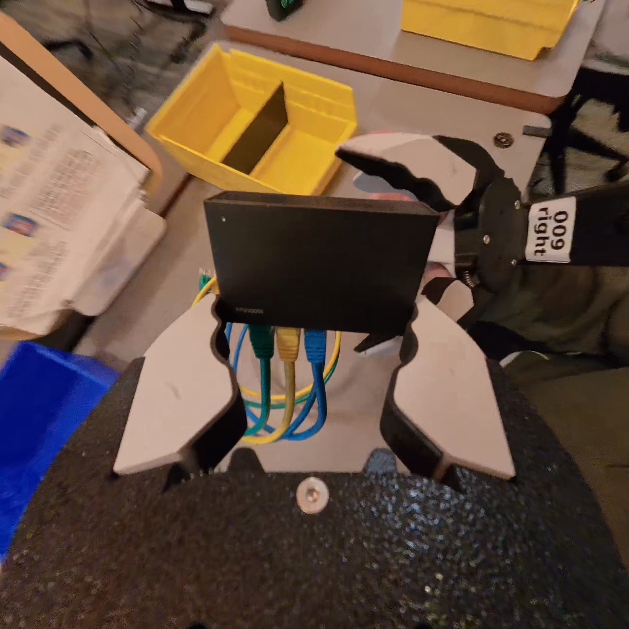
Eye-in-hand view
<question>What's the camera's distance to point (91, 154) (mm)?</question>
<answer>363</answer>
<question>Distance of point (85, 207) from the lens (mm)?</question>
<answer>369</answer>
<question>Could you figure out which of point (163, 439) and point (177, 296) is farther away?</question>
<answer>point (177, 296)</answer>
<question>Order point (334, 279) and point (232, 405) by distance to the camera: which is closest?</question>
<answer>point (232, 405)</answer>
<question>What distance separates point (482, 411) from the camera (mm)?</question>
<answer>69</answer>
